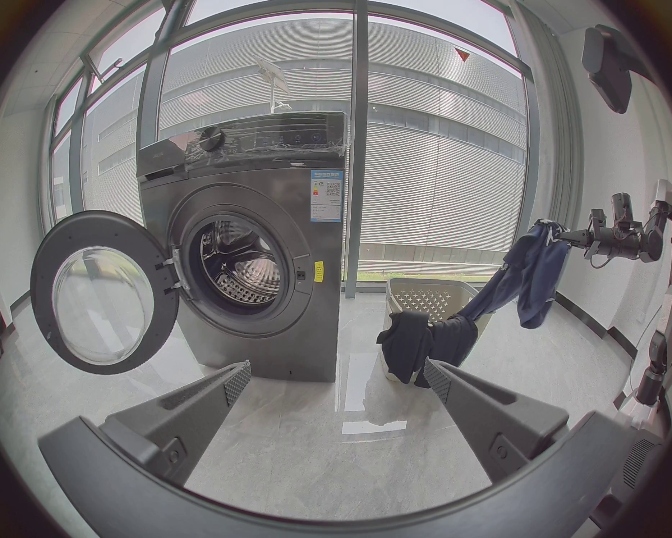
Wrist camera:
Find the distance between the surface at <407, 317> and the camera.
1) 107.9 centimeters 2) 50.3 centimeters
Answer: 2) 50.3 centimeters
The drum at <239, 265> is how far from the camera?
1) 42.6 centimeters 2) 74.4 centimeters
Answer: 2) 74.4 centimeters
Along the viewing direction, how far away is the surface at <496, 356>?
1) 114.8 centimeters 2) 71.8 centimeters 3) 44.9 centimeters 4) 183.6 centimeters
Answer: 2) 71.8 centimeters
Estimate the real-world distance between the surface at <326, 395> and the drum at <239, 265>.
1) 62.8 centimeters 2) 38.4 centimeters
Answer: 1) 62.8 centimeters
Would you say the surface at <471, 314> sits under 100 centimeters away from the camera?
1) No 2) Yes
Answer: 2) Yes
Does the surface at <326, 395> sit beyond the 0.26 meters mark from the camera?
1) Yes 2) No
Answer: 1) Yes
